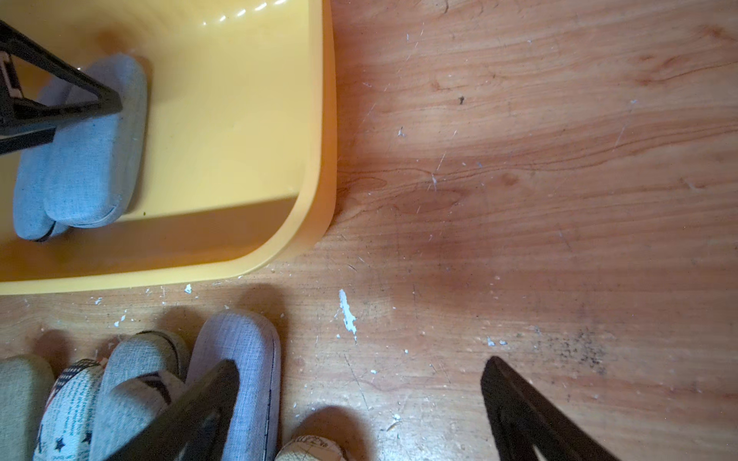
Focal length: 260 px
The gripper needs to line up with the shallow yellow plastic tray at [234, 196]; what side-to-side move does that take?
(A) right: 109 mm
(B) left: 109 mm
(B) left: 109 mm

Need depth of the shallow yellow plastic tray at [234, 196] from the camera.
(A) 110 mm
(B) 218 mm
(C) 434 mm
(B) 218 mm

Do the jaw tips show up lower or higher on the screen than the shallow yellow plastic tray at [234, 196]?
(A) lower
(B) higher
(A) lower

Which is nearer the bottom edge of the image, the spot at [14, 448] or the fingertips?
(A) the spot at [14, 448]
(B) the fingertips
(A) the spot at [14, 448]

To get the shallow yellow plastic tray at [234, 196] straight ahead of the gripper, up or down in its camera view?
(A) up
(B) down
(A) up

